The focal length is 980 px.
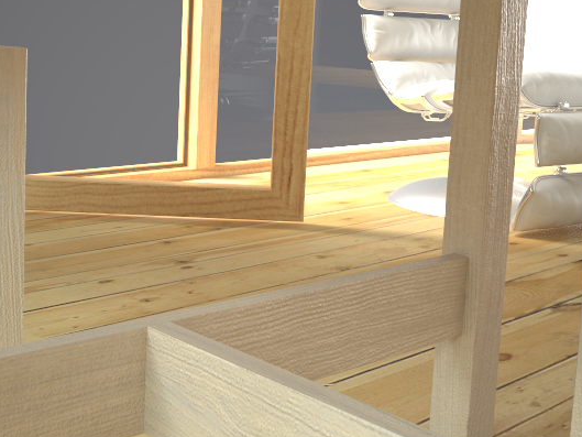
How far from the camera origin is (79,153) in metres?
2.30

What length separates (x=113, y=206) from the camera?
2.31m

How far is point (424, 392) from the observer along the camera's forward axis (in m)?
1.34

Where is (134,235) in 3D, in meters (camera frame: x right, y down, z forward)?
(-0.35, 0.04, 2.17)

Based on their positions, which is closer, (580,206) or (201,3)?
(201,3)

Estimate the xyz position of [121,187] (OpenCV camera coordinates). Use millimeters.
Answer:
(-402, -73, 2302)

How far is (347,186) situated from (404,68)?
0.44 m

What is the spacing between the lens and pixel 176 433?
0.78 metres

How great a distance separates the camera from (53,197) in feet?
7.54

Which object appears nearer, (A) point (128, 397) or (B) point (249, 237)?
(A) point (128, 397)

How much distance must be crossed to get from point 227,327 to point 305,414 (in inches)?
8.0

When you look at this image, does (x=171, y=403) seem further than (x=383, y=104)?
No

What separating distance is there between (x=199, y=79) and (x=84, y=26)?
11.6 inches

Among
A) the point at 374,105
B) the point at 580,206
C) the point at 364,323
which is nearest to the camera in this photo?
the point at 364,323

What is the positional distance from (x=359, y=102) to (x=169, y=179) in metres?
1.37

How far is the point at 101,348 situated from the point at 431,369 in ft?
2.47

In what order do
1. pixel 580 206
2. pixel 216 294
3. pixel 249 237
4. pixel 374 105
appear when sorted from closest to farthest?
pixel 216 294
pixel 249 237
pixel 580 206
pixel 374 105

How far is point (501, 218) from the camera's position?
1.11m

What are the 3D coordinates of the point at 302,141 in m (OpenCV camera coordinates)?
(0.03, -0.18, 2.30)

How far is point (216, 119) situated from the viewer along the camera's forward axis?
7.52ft

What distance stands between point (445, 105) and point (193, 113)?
2.25 feet

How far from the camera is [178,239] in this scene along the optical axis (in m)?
2.15

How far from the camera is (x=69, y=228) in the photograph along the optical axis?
7.23 feet
